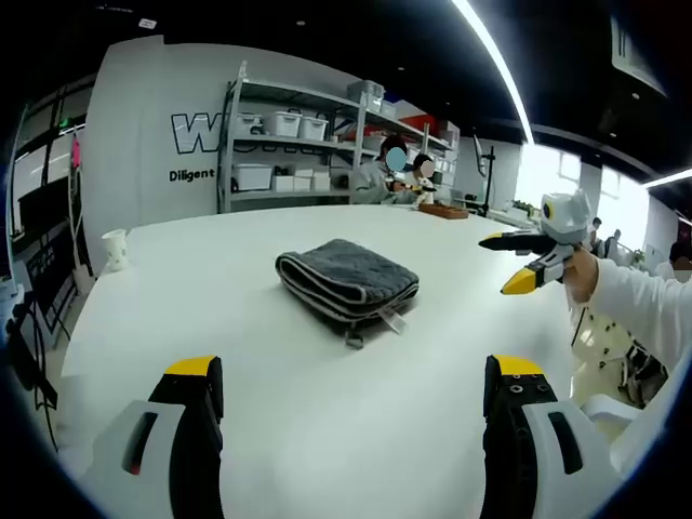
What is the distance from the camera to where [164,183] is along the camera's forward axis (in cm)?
174.2

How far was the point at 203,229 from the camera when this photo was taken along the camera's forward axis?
67.6 centimetres

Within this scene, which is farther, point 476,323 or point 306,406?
point 476,323

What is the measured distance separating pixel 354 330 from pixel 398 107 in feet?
15.272

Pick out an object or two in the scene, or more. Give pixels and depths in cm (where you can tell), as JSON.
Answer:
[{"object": "white desk", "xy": [216, 260], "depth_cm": 46.0}, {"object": "grey wall", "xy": [140, 118]}, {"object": "ceiling light strip", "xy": [497, 65]}]

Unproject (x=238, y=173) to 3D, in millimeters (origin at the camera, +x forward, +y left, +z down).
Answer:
(1992, 1119, -848)

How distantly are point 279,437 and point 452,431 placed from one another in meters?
0.158

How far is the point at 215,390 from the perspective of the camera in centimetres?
7.7

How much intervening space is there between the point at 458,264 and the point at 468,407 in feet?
1.547

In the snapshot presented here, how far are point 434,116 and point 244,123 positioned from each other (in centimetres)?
452.5

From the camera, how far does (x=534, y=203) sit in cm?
455.2

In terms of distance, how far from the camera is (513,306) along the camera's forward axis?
1.261ft

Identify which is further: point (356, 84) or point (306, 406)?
point (356, 84)

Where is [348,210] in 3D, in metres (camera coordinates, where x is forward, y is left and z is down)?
(1.196, 0.007, -0.254)

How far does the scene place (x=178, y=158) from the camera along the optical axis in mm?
1761

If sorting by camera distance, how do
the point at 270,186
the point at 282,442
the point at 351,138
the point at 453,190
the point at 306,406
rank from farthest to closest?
the point at 453,190 → the point at 351,138 → the point at 270,186 → the point at 306,406 → the point at 282,442

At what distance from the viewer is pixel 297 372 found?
222 mm

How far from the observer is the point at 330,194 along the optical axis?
2.612 m
